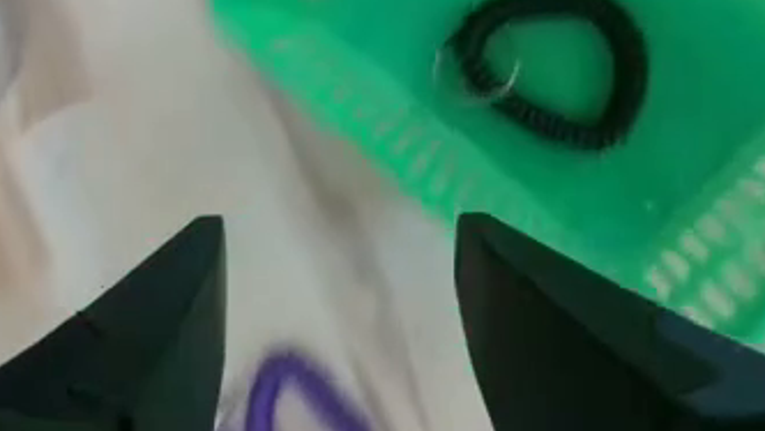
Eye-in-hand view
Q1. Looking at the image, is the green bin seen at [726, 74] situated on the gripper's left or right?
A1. Right.

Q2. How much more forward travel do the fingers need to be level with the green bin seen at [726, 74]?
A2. 10.9 cm.

